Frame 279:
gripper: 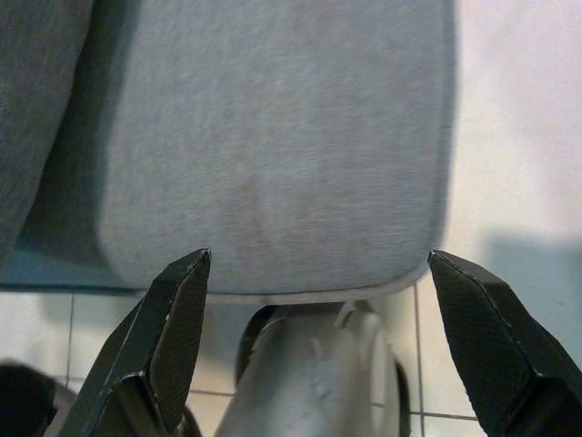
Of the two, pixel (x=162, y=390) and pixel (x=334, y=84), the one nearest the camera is pixel (x=162, y=390).
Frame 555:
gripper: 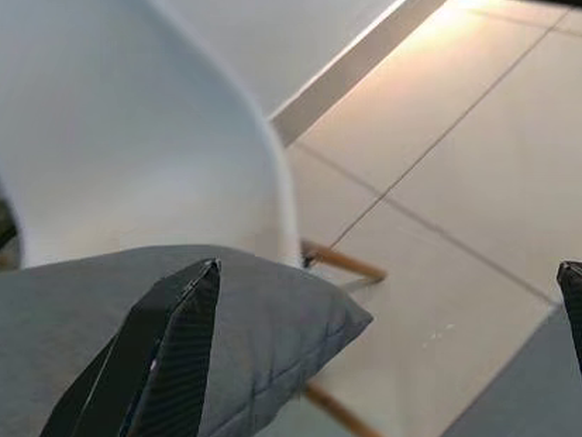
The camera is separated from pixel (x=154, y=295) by 103 mm.
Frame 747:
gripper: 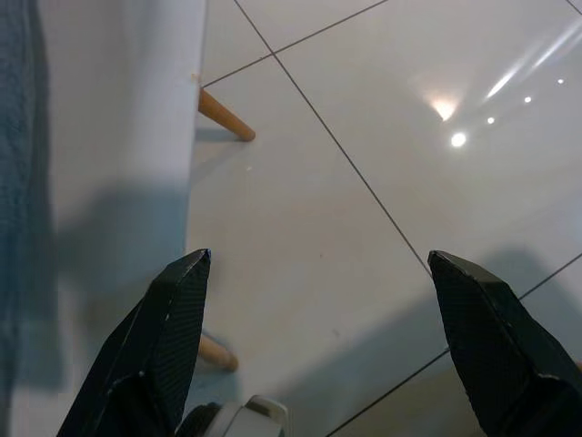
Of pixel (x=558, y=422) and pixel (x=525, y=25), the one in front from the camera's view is pixel (x=558, y=422).
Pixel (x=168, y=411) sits 75 mm from the camera.
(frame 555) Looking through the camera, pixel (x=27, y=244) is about 870 mm away.
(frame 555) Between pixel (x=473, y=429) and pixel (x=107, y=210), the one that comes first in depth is pixel (x=473, y=429).
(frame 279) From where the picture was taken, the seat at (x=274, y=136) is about 200 mm away.
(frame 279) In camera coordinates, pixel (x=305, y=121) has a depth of 198 mm.
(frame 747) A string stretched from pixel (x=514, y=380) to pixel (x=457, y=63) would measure 810 mm.
